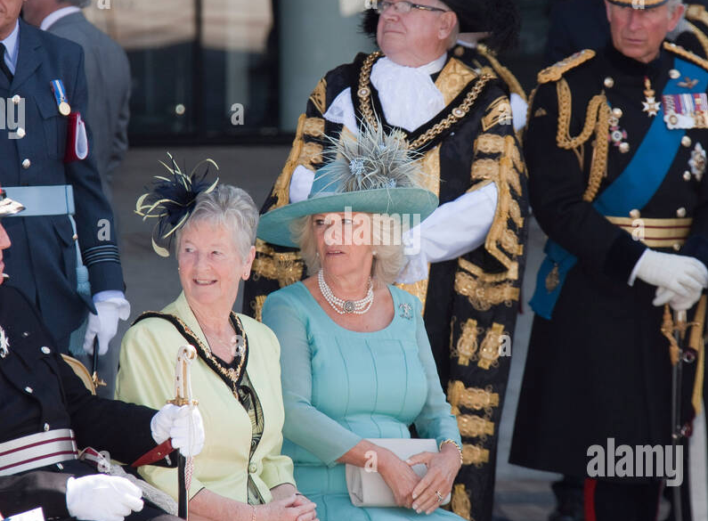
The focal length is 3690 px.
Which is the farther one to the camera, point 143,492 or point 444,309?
point 444,309

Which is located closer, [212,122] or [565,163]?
[565,163]

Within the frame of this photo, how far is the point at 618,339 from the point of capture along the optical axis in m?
9.63

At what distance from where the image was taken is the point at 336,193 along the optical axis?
28.2 ft

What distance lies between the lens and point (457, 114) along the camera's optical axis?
960 cm

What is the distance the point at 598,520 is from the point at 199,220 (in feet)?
6.07

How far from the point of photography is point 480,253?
9585 millimetres

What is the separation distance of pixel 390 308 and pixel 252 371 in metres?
0.70

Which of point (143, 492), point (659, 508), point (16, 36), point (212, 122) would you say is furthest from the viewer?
point (212, 122)

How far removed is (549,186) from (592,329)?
40 cm

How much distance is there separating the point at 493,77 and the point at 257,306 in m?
0.91

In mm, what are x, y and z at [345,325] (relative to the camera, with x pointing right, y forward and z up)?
(-21, 8656, -153)

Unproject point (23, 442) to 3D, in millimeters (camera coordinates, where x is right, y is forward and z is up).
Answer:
(-690, 7705, -380)

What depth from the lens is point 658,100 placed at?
9701 millimetres

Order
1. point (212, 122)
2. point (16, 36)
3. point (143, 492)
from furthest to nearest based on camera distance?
1. point (212, 122)
2. point (16, 36)
3. point (143, 492)

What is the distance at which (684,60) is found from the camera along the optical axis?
9.83 metres

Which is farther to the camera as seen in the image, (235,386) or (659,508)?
(659,508)

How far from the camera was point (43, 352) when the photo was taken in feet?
25.9

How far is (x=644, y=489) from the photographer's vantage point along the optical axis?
965cm

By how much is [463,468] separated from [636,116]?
1054 millimetres

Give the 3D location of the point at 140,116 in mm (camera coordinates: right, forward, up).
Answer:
(-1210, 20884, 817)

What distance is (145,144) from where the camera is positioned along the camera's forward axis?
2051cm

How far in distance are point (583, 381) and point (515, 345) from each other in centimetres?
588
